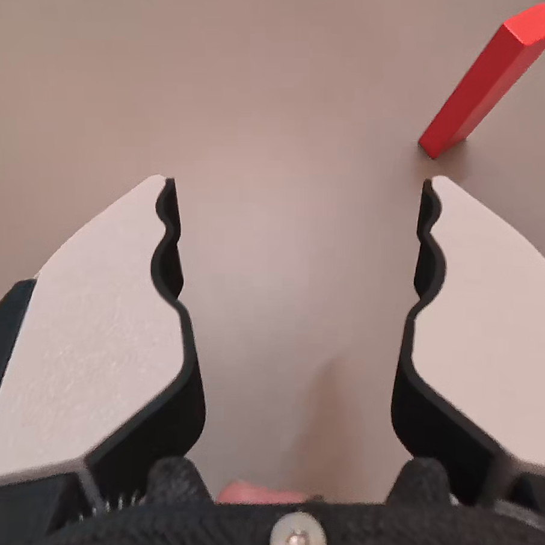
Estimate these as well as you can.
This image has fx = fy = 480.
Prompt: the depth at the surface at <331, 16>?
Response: It's 0.287 m away.

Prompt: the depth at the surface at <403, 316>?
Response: It's 0.238 m away.

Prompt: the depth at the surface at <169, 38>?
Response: It's 0.266 m away.

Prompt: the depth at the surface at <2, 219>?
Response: It's 0.225 m away.

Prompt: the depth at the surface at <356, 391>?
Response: It's 0.225 m away.

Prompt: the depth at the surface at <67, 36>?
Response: It's 0.257 m away.

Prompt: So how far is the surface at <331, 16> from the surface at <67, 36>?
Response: It comes to 0.157 m.

